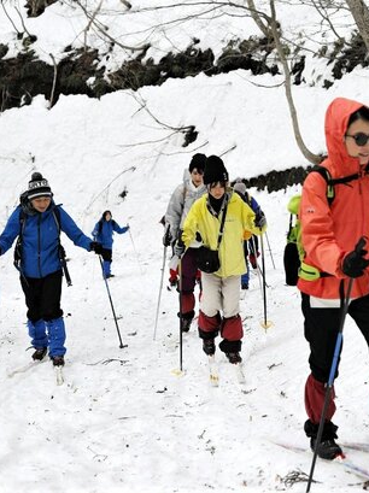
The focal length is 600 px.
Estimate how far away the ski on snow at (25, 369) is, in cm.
676.2
